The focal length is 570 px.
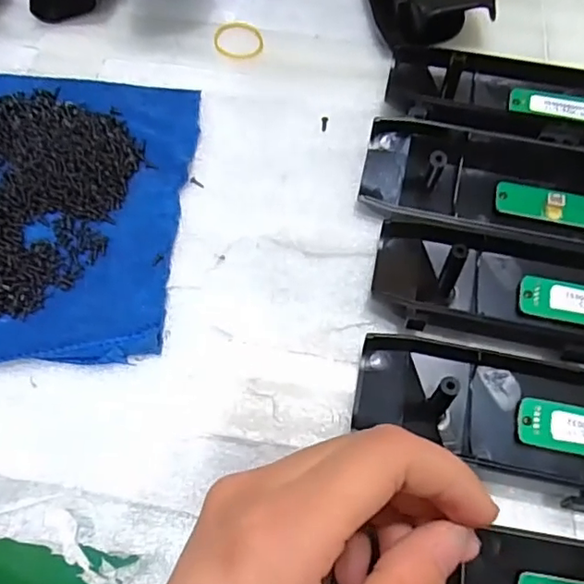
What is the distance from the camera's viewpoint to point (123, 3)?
1.192 ft

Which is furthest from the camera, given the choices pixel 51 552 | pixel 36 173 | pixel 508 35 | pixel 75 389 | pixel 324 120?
pixel 508 35

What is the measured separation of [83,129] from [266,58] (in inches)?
4.66

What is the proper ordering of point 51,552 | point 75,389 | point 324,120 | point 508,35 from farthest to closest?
point 508,35, point 324,120, point 75,389, point 51,552

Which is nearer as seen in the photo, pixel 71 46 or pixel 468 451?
pixel 468 451

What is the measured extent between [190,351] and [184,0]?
237 mm

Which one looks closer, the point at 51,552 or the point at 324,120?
the point at 51,552

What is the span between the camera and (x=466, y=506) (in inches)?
6.56

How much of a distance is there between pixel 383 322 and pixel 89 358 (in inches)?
5.33

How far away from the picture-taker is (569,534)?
23.1cm

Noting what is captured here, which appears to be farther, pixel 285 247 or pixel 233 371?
pixel 285 247

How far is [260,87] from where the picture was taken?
1.087 feet

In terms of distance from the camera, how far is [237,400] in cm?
24.8

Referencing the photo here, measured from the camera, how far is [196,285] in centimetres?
27.6

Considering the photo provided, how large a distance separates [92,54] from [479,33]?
23.5cm

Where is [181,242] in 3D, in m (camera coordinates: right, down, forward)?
(-0.055, -0.025, 0.287)

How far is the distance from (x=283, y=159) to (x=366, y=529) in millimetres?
194

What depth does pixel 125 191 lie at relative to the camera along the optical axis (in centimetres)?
29.4

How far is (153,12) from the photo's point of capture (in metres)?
0.359

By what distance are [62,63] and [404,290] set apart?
0.793 ft

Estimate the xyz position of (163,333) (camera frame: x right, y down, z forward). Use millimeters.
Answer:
(-60, 19, 267)

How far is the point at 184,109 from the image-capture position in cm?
32.0

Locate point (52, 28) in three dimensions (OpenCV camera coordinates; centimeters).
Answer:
(-14.7, -16.2, 35.1)
